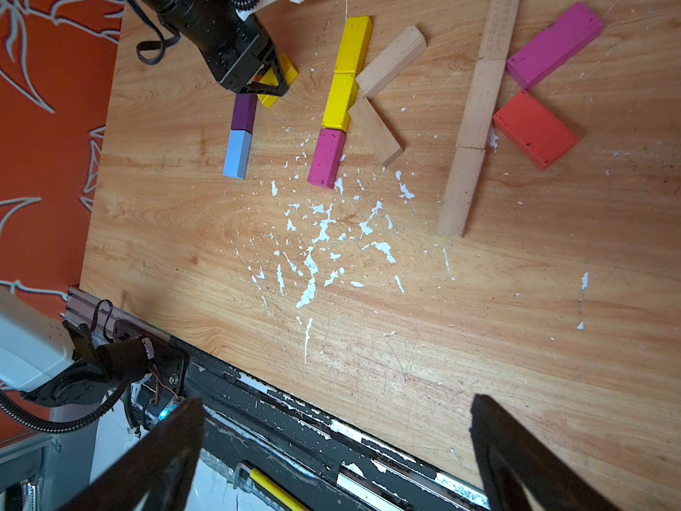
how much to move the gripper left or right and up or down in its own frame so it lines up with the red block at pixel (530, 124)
Right by 15.9 cm, up by 6.8 cm
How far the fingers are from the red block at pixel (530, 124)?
About 26.3 cm
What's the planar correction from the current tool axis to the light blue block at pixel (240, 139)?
Left by 14.0 cm, up by 3.8 cm
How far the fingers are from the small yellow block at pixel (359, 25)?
About 36.9 cm
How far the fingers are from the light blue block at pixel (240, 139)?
About 38.4 cm
